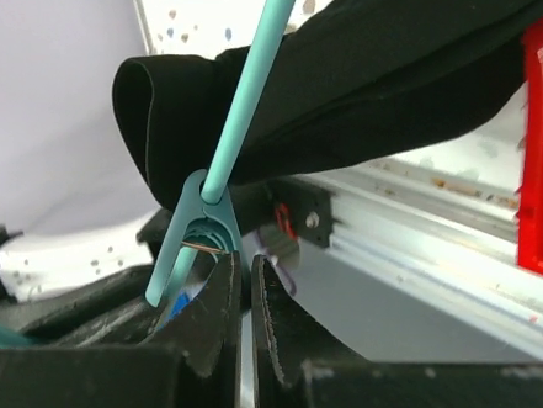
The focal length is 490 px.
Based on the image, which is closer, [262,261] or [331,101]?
[262,261]

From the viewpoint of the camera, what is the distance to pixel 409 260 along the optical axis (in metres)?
0.425

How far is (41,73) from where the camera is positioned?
623 mm

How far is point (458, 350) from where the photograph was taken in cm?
42.0

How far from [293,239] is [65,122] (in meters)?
0.366

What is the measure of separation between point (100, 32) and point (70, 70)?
0.067 m

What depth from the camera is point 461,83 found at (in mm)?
231

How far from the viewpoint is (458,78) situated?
22.9 centimetres

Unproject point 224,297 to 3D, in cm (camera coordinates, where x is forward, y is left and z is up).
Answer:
(10.6, 1.0, -2.1)

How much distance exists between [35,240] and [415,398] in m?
0.622

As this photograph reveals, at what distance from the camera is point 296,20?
40.9cm

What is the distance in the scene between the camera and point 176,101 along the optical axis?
0.586ft

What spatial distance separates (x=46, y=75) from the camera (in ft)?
2.059

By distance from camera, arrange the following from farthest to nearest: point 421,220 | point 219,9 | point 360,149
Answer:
point 219,9
point 421,220
point 360,149

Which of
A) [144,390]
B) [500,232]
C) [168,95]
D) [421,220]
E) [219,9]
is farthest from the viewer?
[219,9]

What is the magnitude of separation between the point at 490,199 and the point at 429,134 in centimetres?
12.5

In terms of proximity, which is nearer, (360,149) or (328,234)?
(360,149)

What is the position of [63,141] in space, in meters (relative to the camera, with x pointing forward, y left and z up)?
(0.669, 0.293, 0.088)

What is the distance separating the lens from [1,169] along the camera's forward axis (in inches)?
24.63

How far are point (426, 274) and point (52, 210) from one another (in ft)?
1.729

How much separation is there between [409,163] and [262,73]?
28.2 centimetres

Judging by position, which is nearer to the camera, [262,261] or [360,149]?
[262,261]

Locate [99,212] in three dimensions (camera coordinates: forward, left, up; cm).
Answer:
(73.5, 26.6, -1.3)
